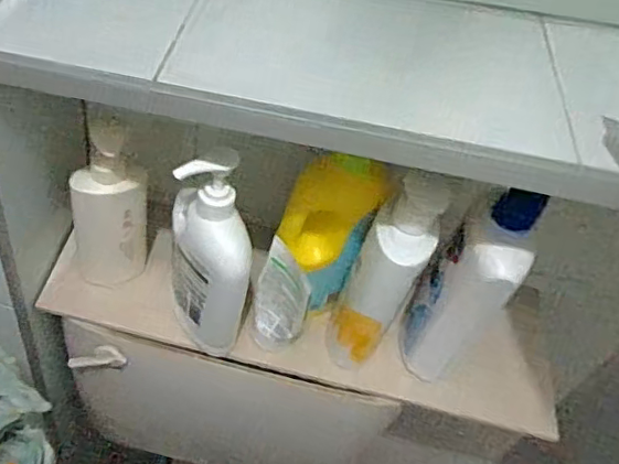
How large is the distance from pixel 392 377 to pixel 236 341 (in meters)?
0.186

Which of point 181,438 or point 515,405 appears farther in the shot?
point 181,438

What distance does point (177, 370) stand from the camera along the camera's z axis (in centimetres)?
123.7

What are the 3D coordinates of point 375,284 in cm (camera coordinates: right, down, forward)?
(6.2, 5.3, 63.5)

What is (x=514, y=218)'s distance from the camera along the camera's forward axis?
598 millimetres

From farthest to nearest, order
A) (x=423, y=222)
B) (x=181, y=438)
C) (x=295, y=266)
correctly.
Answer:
1. (x=181, y=438)
2. (x=295, y=266)
3. (x=423, y=222)

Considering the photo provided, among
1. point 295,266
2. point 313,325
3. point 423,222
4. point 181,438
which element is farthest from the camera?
point 181,438

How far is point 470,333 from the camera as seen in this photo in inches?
25.92

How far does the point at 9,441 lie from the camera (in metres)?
0.361

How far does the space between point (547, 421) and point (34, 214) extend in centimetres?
60.5

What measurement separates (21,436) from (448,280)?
42.9 centimetres

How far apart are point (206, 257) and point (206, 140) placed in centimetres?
11.7

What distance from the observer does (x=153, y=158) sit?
620 mm

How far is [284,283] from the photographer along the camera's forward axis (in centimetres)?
66.6

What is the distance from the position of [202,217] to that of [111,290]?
0.218 metres

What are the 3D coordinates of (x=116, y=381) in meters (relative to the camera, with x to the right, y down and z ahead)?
(-0.376, 0.296, 1.153)

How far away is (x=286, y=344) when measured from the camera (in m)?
0.720

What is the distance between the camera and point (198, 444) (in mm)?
1281

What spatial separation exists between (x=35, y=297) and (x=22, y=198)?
0.544ft

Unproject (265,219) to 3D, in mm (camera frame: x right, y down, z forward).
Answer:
(-47, -12, 647)

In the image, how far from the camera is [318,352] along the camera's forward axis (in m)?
0.724

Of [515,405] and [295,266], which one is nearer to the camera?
[295,266]

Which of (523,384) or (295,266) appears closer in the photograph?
(295,266)
